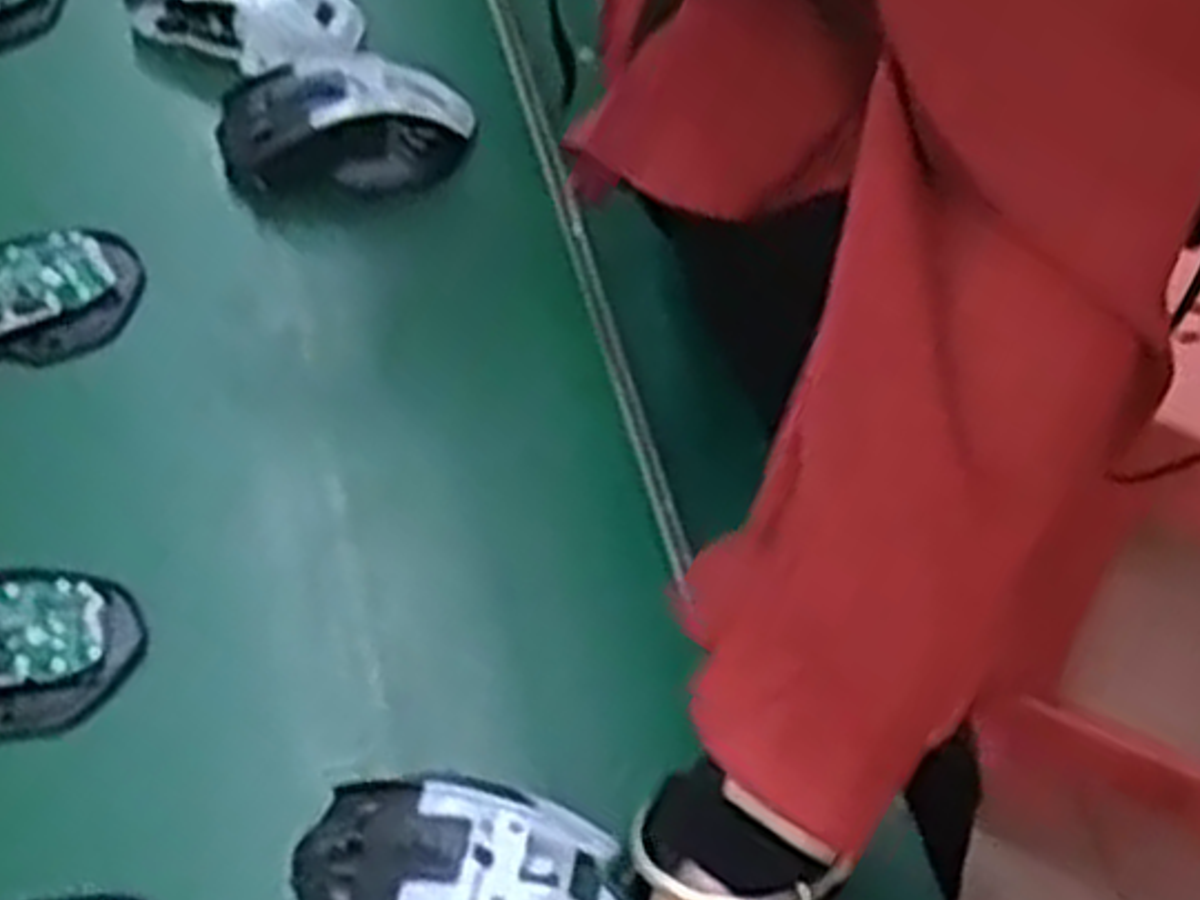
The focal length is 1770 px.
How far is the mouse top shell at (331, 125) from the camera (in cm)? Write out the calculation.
Opposite edges: (217, 126), (477, 123)
True span ≈ 12.2 cm
Span in the image = √((477 − 217)² + (126 − 123)²) = 260 px
Depth = focal length × true span / span in the image = 1770 × 12.2 / 260 = 83.1 cm
